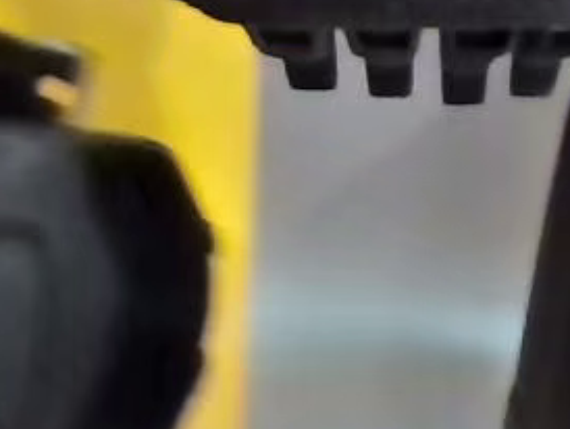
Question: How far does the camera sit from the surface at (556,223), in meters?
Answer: 0.068 m

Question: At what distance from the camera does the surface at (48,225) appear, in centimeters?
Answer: 14.1 cm

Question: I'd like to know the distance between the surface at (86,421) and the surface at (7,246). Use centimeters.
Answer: 5.3 cm

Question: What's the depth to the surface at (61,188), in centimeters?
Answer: 14.3 cm

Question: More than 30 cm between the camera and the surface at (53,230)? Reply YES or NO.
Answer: NO

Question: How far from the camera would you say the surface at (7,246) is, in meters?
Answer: 0.132 m

